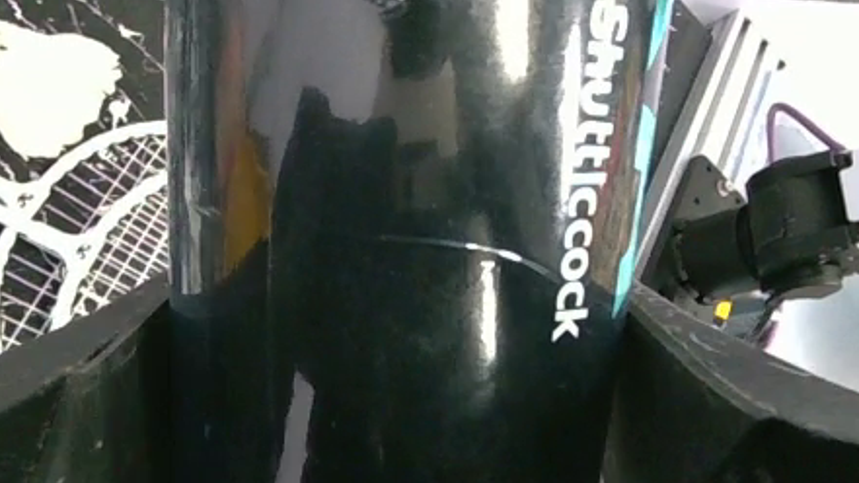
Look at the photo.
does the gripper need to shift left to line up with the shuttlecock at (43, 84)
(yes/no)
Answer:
Yes.
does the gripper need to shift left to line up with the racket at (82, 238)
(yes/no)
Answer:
Yes.
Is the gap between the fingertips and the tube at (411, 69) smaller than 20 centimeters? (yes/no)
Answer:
Yes.
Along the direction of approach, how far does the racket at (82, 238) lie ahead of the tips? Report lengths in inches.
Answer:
Approximately 4.9 inches.
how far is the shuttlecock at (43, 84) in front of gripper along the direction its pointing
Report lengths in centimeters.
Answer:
Approximately 17.6 centimeters.
